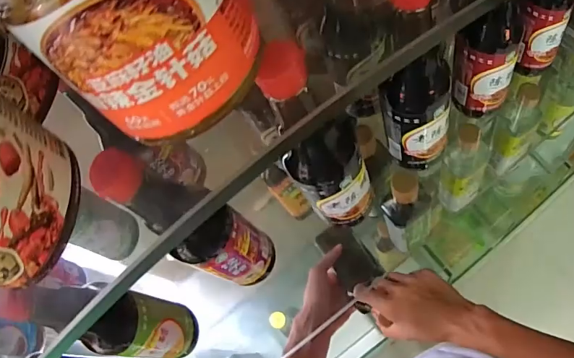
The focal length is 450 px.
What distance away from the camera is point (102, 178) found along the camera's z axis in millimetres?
252

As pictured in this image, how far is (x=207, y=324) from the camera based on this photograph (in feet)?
3.41

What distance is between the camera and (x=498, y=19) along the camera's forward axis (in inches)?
13.13

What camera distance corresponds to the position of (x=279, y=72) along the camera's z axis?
247 mm

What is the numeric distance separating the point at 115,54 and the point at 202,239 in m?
0.24

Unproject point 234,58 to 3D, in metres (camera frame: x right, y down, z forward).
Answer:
(-0.018, -0.039, 0.139)

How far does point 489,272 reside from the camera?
1.37m

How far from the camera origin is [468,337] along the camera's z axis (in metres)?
0.43

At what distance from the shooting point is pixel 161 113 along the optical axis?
13.7 centimetres

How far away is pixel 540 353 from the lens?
0.38 m

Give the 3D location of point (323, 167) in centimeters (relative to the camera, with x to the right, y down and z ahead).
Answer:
(2.8, -0.8, 34.1)

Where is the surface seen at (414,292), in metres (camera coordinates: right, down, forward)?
(0.139, 0.125, 0.463)

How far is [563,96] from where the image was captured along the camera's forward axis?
60.1cm
